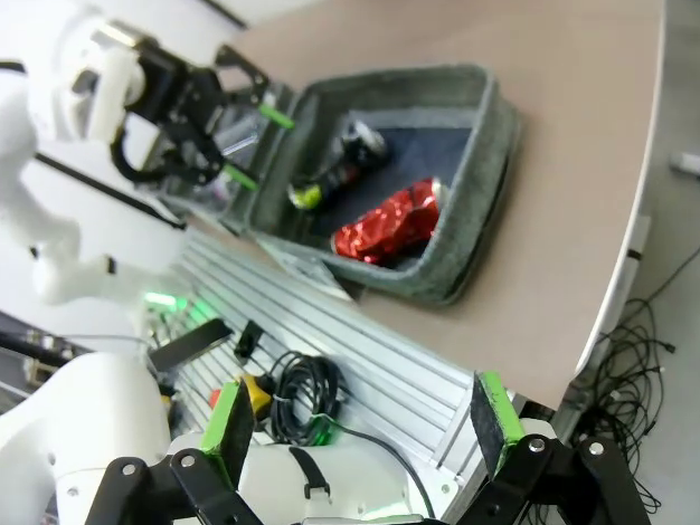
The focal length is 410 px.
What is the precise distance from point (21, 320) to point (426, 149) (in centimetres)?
200.1

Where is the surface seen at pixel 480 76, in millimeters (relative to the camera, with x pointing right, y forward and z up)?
(126, 352, 180)

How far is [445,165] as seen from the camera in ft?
1.39

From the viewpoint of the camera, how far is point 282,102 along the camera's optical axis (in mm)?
547

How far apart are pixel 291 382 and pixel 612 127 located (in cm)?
57.8

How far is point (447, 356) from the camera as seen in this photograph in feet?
1.18

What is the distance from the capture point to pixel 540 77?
385 mm

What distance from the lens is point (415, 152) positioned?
45.9 centimetres

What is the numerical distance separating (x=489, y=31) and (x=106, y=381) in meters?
0.59

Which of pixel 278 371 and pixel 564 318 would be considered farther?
pixel 278 371

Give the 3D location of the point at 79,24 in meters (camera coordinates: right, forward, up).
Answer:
(-0.266, 0.288, 0.238)

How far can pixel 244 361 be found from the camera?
776 mm

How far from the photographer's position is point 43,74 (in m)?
0.28

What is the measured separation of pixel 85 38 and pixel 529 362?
49.8 cm

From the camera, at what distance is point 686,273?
89.1 centimetres

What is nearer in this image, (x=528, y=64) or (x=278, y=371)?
(x=528, y=64)

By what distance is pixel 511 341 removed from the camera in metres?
0.32

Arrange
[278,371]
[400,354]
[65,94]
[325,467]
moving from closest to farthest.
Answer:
[65,94] → [325,467] → [400,354] → [278,371]

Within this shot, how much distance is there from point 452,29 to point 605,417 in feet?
3.39

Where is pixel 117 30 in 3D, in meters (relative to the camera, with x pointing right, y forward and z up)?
(-0.222, 0.300, 0.224)

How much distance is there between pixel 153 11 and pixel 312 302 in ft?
4.95

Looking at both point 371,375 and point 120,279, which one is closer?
point 371,375

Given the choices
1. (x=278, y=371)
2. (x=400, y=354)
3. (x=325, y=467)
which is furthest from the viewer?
(x=278, y=371)
